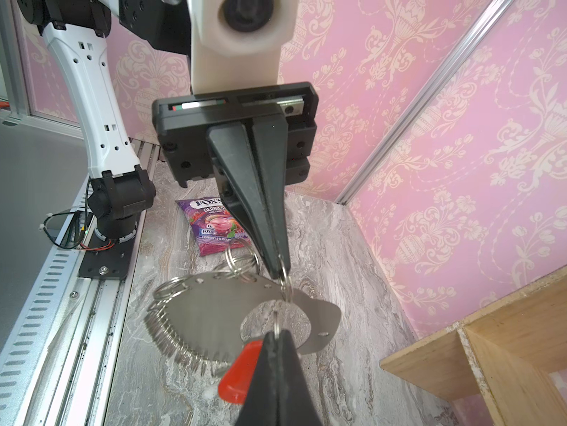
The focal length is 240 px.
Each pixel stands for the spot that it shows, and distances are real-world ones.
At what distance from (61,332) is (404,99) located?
38.86 inches

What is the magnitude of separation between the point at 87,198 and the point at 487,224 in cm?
85.0

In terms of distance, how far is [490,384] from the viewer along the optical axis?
36.8cm

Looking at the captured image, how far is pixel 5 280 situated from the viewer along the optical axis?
344mm

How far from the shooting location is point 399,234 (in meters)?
0.808

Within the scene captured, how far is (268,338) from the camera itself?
0.089m

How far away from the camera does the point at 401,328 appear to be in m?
0.678

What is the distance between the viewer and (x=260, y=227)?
0.398ft

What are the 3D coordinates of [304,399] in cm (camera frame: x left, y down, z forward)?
(-0.5, 4.6, 6.4)

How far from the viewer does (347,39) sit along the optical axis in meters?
0.623

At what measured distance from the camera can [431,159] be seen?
750 millimetres

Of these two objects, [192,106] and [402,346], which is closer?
[192,106]

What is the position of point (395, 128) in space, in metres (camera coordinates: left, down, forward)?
(-0.391, -0.279, 0.845)

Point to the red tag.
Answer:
(240, 377)

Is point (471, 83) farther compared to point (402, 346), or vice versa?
point (471, 83)

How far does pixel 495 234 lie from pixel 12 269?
953 millimetres

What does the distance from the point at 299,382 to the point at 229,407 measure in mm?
402

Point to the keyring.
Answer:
(206, 316)

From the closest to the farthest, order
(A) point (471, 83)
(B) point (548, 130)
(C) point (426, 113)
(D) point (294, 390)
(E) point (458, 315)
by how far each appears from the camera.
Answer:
(D) point (294, 390) < (B) point (548, 130) < (E) point (458, 315) < (A) point (471, 83) < (C) point (426, 113)
